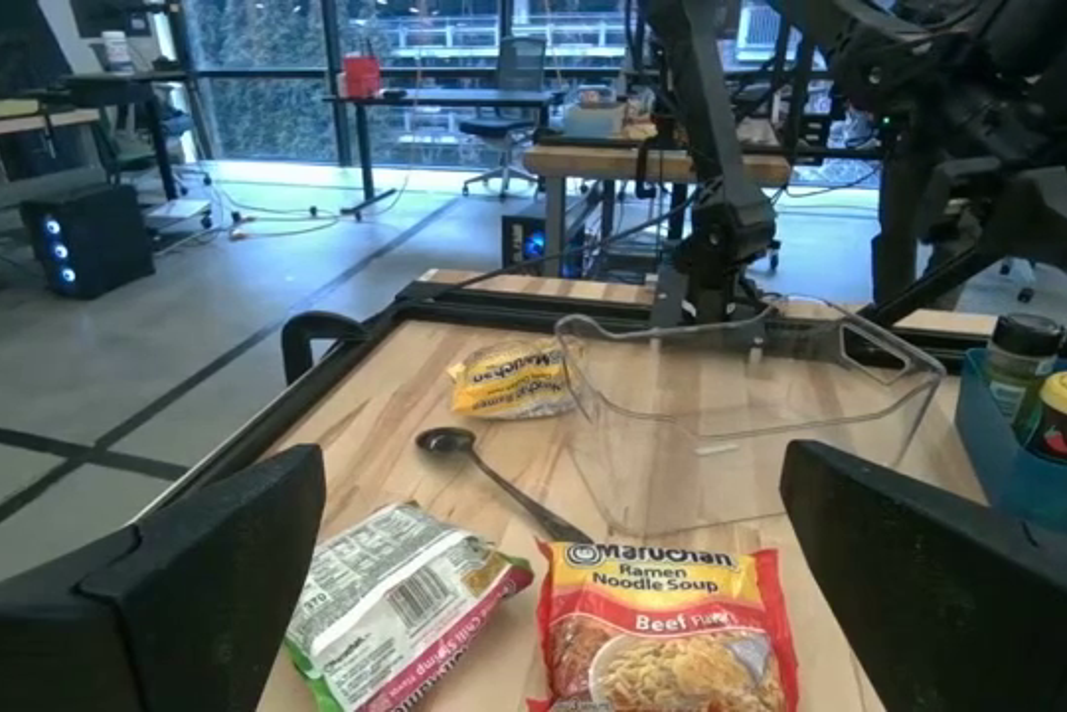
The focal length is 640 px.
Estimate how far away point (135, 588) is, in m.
0.060
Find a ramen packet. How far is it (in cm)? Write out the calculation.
Location: (666, 633)
Edge pixels: (542, 627), (787, 627)
Apparent size = 787 − 542 = 245 px
True size ≈ 13.5 cm
Depth = focal length × true size ÷ apparent size = 640 × 13.5 ÷ 245 = 35.3 cm
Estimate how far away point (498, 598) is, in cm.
37.2
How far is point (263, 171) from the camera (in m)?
5.336
